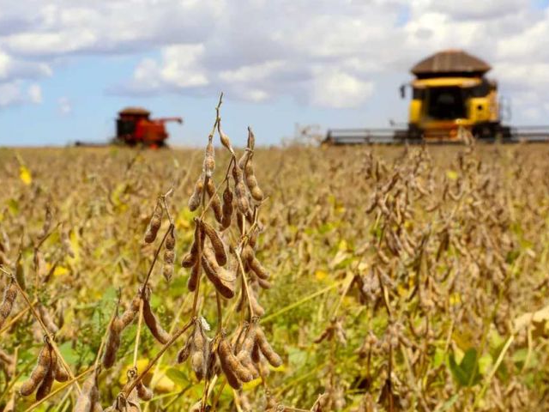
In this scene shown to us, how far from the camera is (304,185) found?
19.3 ft

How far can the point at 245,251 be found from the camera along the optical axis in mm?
1291

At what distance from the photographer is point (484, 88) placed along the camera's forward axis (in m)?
28.8

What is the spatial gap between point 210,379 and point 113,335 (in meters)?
0.17

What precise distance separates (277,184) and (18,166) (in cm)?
560

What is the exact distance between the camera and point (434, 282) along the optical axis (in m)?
2.37

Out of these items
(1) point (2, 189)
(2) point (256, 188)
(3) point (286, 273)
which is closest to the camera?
(2) point (256, 188)

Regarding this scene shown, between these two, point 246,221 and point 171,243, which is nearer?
point 171,243

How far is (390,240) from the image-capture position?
210 centimetres

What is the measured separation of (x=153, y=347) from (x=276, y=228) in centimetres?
99

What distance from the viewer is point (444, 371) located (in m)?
2.65

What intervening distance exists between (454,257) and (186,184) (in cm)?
327

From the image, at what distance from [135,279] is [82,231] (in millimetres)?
511

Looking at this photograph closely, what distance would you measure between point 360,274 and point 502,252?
3.27 ft

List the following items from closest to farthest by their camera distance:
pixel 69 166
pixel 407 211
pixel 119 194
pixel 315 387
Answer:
1. pixel 407 211
2. pixel 315 387
3. pixel 119 194
4. pixel 69 166

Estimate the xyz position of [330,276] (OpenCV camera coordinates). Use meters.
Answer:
(0.22, 0.27, 3.31)

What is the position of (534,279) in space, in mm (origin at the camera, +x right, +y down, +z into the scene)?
(1216, 343, 4003)

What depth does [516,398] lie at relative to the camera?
8.95 feet

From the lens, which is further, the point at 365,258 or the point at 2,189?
the point at 2,189

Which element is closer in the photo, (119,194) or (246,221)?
(246,221)

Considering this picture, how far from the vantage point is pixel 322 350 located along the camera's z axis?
272 cm

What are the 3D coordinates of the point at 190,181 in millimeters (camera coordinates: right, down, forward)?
(-567, -164, 5733)

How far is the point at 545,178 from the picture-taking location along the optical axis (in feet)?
19.0
